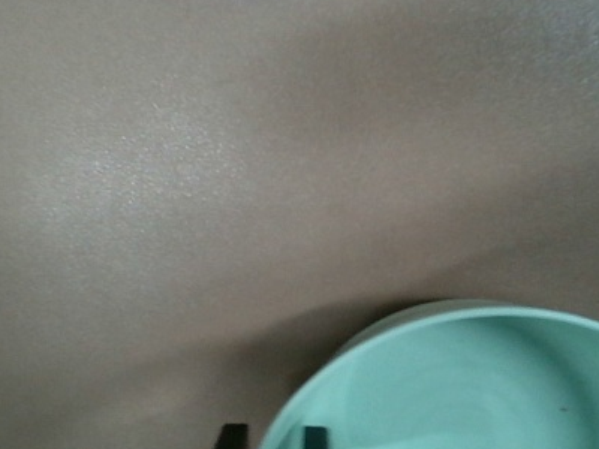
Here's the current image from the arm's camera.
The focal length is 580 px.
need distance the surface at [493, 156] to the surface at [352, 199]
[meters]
0.040m
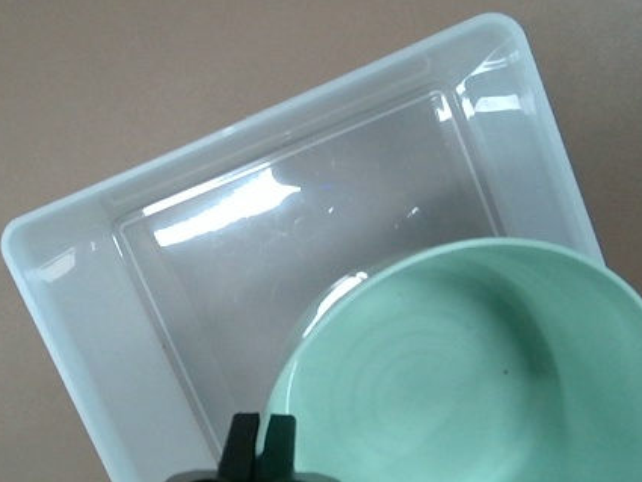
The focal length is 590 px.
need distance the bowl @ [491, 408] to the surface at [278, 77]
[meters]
0.220m
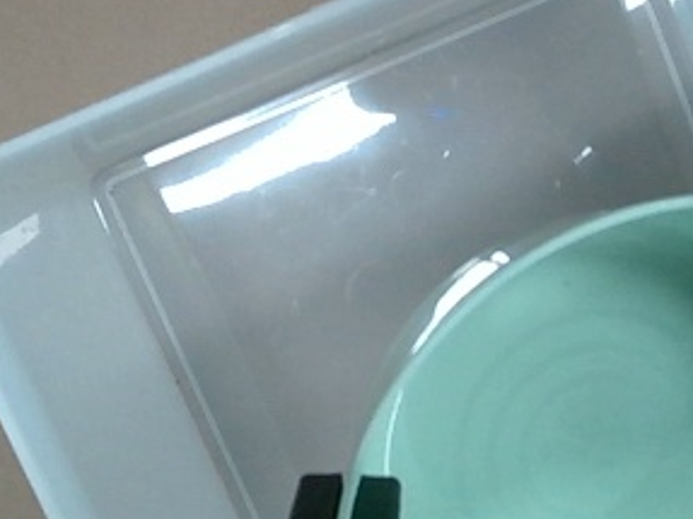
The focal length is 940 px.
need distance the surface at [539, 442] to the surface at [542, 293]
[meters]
0.035m
